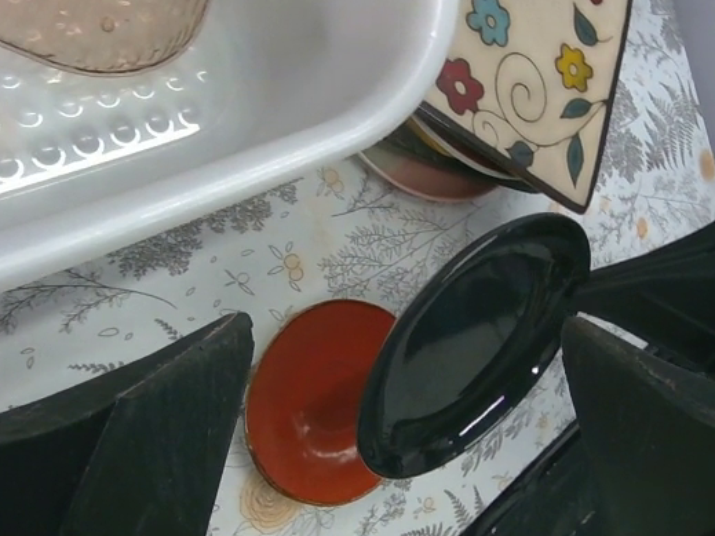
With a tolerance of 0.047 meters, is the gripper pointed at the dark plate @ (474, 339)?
no

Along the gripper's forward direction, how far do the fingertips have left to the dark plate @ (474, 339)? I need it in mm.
61

